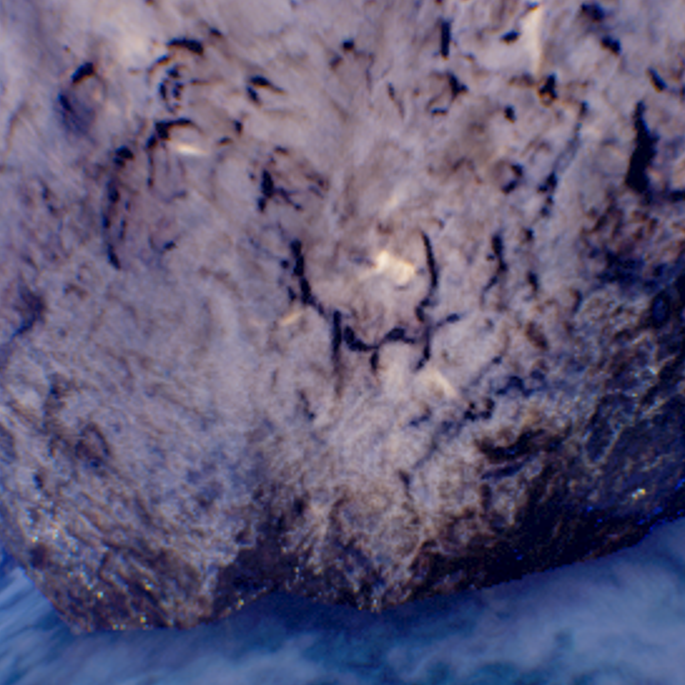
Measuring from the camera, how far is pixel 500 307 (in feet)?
8.03

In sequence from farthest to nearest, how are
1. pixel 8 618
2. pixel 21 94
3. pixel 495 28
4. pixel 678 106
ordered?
pixel 8 618
pixel 21 94
pixel 495 28
pixel 678 106

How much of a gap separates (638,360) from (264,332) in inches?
48.7

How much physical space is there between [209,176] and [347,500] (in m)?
1.19

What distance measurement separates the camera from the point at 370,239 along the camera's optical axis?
2.70 m

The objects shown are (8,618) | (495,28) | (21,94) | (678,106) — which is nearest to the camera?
(678,106)

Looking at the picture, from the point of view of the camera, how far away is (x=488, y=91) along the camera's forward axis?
2570 millimetres

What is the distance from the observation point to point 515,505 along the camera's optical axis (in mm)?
2538

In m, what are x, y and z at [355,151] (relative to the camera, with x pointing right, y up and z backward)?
(0.05, 0.64, -2.81)

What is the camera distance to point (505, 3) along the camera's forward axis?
2.57m

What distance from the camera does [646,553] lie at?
9.23 feet

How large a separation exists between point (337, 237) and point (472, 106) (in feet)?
1.98

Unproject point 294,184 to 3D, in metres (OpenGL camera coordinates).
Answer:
(-0.15, 0.53, -2.83)

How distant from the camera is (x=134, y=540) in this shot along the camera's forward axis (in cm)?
300

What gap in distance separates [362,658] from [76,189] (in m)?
1.92

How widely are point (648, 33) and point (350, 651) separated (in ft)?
7.04

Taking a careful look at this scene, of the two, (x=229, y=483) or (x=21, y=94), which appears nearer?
(x=229, y=483)

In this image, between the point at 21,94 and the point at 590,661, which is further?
the point at 21,94

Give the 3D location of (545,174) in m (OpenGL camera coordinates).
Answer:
(0.61, 0.49, -2.42)

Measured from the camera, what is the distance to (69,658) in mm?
3047

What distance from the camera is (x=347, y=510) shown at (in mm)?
2716

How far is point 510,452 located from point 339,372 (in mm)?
617

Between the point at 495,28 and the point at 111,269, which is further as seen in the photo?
the point at 111,269
